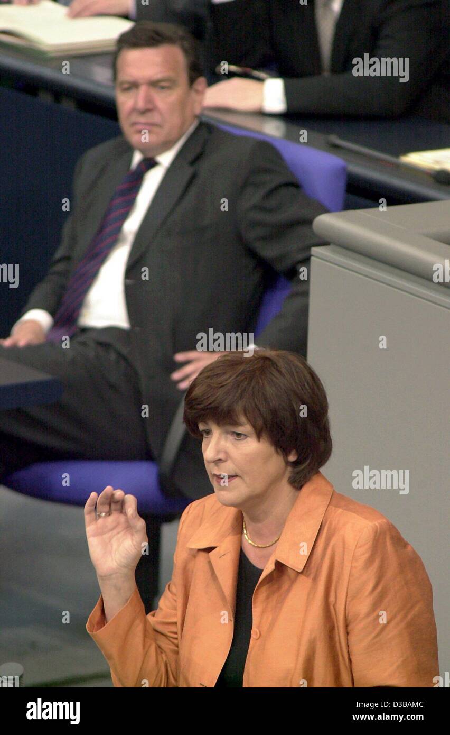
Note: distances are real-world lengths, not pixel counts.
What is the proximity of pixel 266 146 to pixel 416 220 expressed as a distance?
5.76ft

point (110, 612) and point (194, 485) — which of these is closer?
point (110, 612)

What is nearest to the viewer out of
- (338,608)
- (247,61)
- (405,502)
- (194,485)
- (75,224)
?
(338,608)

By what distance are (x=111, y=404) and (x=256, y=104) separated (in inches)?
48.0

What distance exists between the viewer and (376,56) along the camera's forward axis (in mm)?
6187

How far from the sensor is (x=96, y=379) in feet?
17.2

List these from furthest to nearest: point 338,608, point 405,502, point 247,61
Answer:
point 247,61 > point 405,502 > point 338,608

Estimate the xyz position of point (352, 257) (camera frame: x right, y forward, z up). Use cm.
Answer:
(17, 347, 15)

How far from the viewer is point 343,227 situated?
3459 mm

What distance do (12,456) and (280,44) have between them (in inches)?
82.3

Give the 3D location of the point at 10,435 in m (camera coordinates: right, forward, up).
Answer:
(-0.43, 5.08, -0.14)

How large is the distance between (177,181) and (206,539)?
98.9 inches

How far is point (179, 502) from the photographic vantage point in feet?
16.0

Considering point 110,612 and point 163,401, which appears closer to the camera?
point 110,612

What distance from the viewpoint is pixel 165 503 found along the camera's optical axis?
192 inches

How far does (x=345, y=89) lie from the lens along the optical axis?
6.08m

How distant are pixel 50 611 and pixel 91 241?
2.76 feet

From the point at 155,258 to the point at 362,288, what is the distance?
6.54ft

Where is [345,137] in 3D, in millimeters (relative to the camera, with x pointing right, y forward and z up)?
(275, 5801, 524)

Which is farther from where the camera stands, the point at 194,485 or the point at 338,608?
the point at 194,485

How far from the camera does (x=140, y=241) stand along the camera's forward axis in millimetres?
5445

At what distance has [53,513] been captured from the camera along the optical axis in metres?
6.84

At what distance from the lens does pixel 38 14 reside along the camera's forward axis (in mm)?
7625
